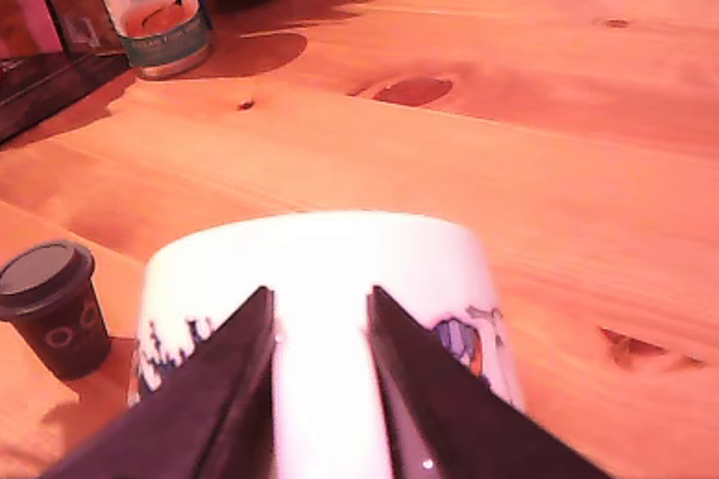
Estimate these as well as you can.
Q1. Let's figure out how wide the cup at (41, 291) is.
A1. 3.0 centimetres

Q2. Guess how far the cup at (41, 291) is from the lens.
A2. 27.3 centimetres

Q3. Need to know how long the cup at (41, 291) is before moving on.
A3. 4.6 centimetres

